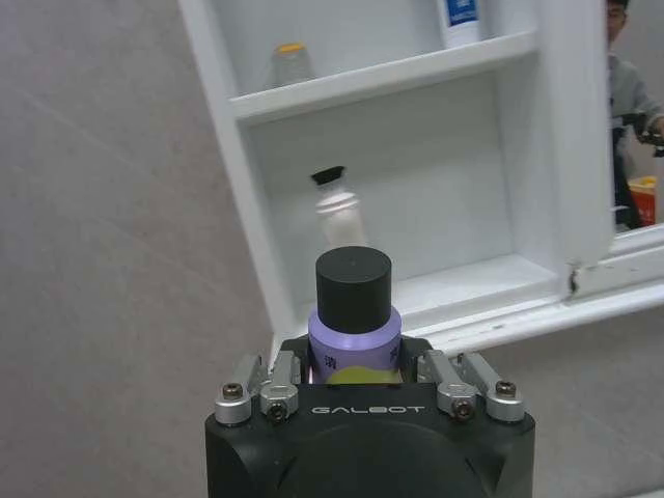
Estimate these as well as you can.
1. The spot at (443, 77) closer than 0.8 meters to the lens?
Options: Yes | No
Yes
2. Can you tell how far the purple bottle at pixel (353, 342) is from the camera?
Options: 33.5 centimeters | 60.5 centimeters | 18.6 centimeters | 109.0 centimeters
18.6 centimeters
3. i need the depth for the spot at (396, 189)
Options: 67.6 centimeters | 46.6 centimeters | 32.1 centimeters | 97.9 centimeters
46.6 centimeters
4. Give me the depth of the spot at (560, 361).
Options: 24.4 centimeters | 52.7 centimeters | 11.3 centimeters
52.7 centimeters
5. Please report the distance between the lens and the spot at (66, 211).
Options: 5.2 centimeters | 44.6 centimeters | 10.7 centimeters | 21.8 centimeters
44.6 centimeters
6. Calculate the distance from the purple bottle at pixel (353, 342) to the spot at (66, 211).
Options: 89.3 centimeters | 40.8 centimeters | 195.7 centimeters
40.8 centimeters
